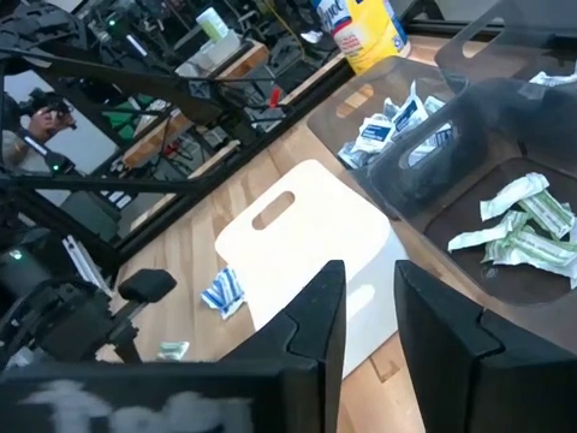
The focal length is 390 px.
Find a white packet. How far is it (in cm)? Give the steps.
Pixel: (528, 185)
Edges: (480, 212), (543, 177)
Apparent span = √((543 − 480)² + (212 − 177)²) = 72 px
Actual span ≈ 5.6 cm
Depth = focal length × actual span / apparent span = 390 × 5.6 / 72 = 30.3 cm
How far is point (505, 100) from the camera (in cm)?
32.0
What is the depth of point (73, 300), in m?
0.35
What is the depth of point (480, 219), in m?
0.34
